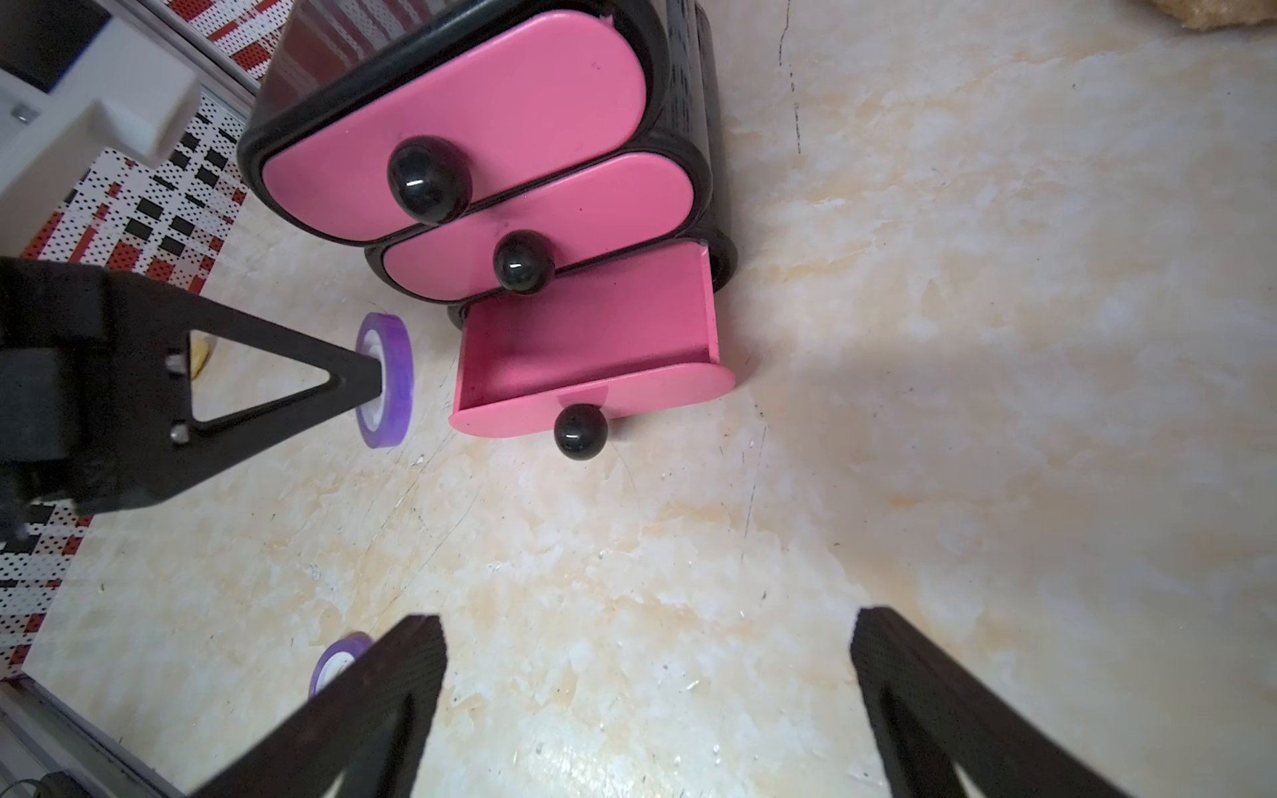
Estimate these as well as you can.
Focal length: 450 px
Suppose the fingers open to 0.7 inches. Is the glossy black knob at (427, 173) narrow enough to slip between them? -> nope
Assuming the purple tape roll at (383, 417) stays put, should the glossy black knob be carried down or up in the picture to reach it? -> down
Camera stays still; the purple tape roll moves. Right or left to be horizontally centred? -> right
